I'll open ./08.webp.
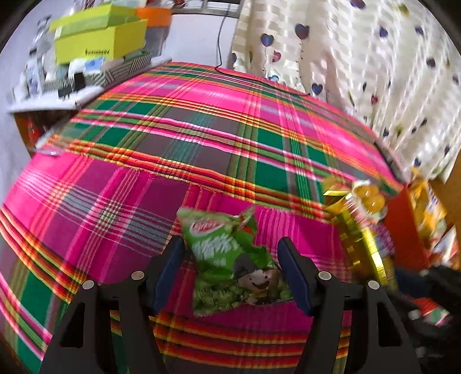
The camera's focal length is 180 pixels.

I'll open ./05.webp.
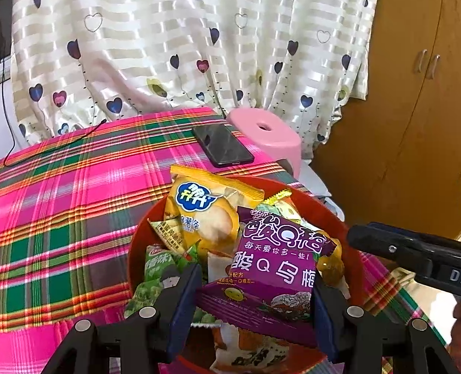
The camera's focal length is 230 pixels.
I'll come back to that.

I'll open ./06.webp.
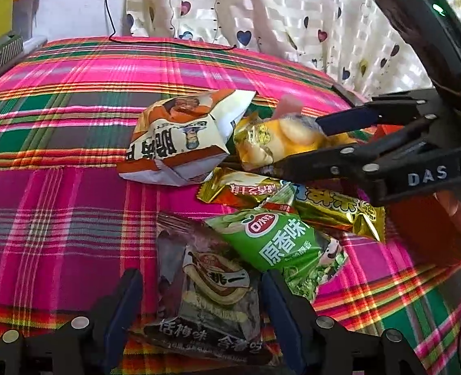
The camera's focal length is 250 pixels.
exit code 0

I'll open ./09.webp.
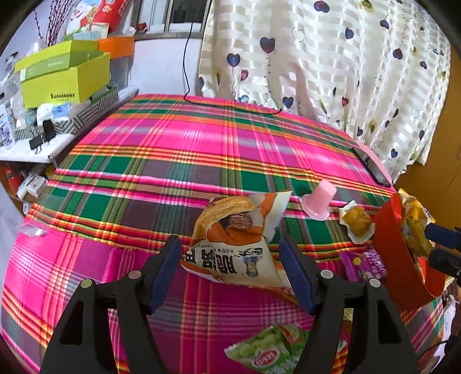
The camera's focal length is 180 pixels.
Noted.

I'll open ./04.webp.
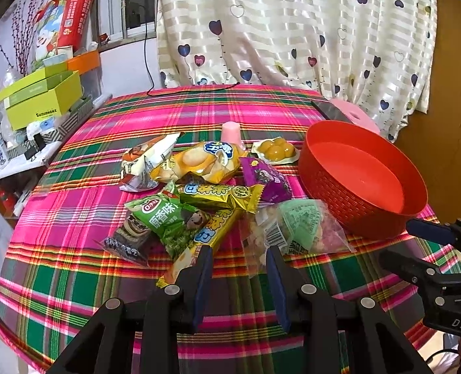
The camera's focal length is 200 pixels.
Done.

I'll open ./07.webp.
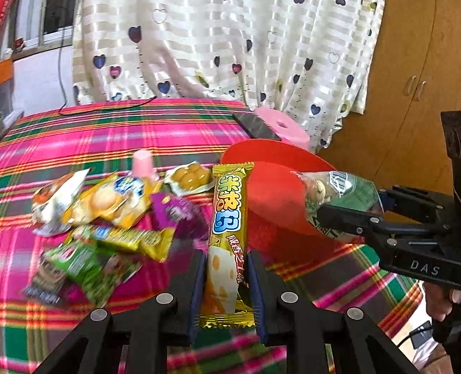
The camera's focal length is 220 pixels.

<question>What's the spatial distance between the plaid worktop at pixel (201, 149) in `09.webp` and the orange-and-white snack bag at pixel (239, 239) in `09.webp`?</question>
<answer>about 19.3cm</answer>
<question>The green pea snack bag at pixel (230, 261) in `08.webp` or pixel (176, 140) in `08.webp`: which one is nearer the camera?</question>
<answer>the green pea snack bag at pixel (230, 261) in `08.webp`</answer>
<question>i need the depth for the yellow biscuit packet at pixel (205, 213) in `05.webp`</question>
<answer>about 18.6cm</answer>
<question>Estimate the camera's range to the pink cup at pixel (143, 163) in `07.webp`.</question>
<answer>about 29.0cm</answer>
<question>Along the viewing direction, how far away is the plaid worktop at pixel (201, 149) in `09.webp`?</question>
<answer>about 27.3cm</answer>
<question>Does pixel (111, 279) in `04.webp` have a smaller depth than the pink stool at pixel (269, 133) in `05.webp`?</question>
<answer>yes</answer>
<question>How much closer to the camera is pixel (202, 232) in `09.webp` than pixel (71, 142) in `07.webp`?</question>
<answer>23.0cm</answer>
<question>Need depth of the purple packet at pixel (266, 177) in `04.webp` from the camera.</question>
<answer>about 20.9cm</answer>
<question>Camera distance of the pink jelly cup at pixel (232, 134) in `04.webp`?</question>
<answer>about 29.9cm</answer>
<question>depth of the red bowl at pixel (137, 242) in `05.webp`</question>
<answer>about 18.8cm</answer>
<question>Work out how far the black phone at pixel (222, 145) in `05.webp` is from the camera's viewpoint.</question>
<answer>about 42.6cm</answer>
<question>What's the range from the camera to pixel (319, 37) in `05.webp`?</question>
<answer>about 63.7cm</answer>
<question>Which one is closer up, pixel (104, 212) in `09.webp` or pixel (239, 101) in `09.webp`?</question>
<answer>pixel (104, 212) in `09.webp`</answer>
